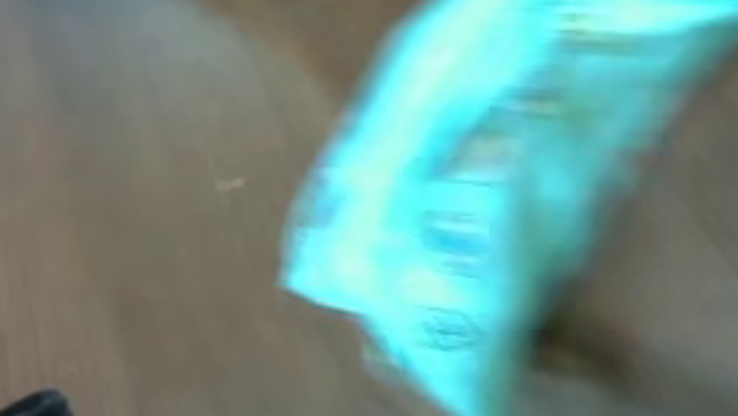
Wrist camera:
distant one of pixel 36,217, pixel 631,36:
pixel 36,217
pixel 528,31 depth from viewpoint (cm):
16.2
pixel 147,168 distance to camera (cm):
31.3
